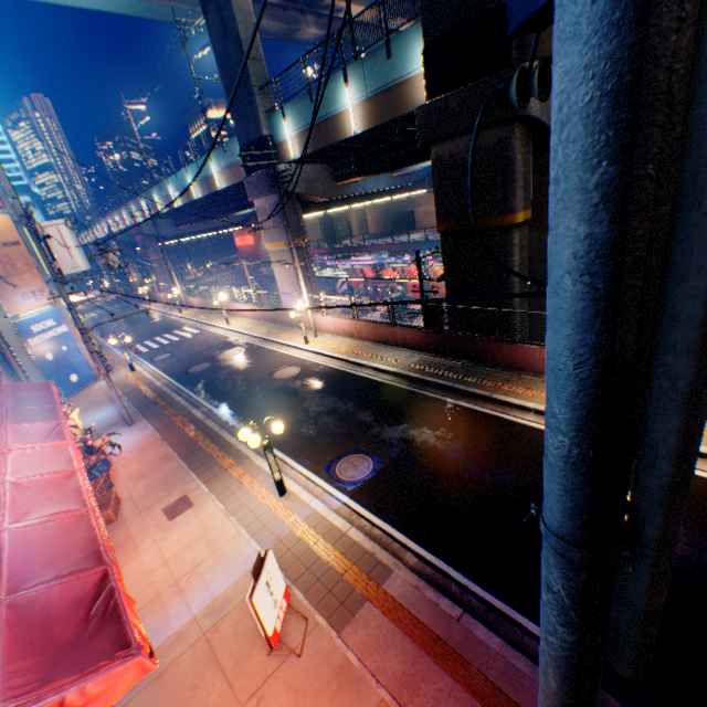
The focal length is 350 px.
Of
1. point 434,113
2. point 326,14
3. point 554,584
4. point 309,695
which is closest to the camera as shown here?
point 554,584

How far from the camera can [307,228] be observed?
62375 mm

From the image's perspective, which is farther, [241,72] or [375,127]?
[375,127]

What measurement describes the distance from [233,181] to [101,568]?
26.7m

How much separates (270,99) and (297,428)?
58.9ft

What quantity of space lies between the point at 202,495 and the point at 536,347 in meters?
11.2

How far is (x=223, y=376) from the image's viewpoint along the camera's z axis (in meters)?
17.9

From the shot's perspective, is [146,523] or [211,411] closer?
[146,523]

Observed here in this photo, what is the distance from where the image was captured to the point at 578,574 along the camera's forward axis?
3.43ft

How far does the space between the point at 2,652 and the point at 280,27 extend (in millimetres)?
46084

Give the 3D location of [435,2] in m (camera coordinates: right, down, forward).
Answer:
(2.64, -11.24, 11.33)

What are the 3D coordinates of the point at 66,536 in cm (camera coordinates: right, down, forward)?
(-349, 223, 430)

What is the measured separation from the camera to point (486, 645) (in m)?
5.39

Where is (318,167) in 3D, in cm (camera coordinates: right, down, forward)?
(-216, -1158, 2198)

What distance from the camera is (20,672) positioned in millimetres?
2725

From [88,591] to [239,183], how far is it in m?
27.1

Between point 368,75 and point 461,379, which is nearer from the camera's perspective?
point 461,379

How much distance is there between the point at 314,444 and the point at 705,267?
36.5ft

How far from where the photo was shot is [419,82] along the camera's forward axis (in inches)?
526

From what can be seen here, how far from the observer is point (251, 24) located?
61.2ft

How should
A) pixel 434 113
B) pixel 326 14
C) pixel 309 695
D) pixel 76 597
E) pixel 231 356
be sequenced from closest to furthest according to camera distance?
pixel 76 597 → pixel 309 695 → pixel 434 113 → pixel 231 356 → pixel 326 14

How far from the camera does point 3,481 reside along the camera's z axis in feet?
16.9

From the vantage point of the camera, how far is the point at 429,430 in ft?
35.4
